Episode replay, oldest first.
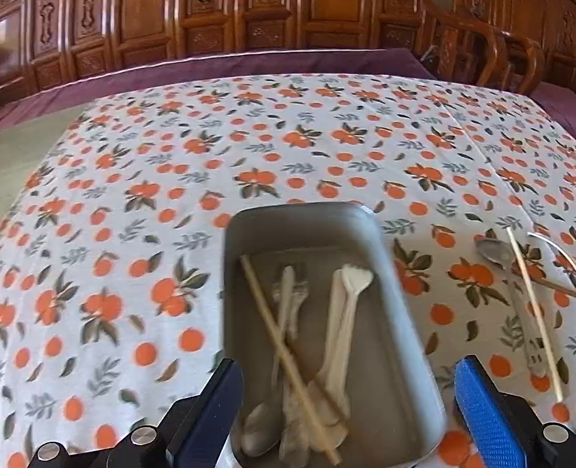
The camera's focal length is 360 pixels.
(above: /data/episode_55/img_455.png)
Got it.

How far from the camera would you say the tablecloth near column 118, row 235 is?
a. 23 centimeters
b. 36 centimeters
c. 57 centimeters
b
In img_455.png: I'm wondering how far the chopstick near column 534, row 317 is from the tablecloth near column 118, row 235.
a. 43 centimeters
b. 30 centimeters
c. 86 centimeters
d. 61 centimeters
a
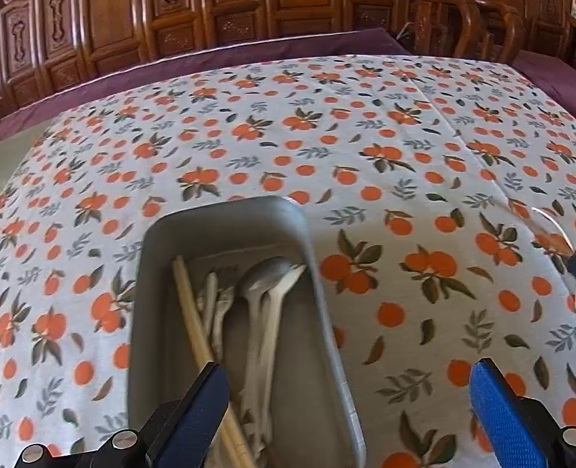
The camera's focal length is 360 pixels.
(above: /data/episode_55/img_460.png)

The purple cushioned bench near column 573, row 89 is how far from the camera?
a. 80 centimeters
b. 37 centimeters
a
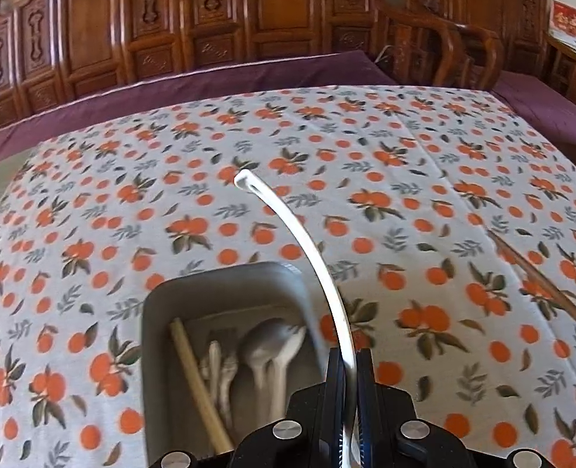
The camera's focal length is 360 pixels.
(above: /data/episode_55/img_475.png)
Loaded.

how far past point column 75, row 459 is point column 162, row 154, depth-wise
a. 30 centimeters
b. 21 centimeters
a
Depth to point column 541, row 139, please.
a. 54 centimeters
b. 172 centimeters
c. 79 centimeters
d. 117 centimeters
a
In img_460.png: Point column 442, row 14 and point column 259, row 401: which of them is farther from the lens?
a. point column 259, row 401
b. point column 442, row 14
b
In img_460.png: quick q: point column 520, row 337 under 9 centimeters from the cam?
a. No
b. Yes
a
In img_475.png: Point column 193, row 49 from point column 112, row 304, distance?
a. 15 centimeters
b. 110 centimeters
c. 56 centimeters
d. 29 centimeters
b
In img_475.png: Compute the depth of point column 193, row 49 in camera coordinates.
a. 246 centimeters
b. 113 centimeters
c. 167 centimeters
b
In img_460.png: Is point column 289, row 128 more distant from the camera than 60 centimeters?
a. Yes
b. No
b
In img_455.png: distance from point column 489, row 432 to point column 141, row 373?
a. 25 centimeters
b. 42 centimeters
a
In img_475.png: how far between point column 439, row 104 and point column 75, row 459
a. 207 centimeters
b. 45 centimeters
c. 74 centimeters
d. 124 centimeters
c
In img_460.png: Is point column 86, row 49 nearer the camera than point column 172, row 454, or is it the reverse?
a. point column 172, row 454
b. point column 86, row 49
a
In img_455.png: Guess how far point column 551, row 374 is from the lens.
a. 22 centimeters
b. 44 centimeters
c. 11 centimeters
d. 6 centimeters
a
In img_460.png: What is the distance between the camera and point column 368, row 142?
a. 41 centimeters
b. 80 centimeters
a
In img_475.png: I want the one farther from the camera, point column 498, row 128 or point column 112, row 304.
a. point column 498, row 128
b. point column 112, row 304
a
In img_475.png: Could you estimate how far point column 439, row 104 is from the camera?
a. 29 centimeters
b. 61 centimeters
b
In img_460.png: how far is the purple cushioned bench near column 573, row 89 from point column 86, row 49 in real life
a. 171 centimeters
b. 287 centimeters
a
